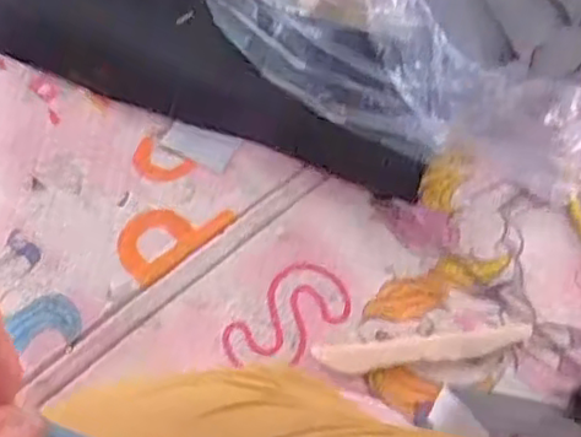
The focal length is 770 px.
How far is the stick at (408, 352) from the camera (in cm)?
73.1
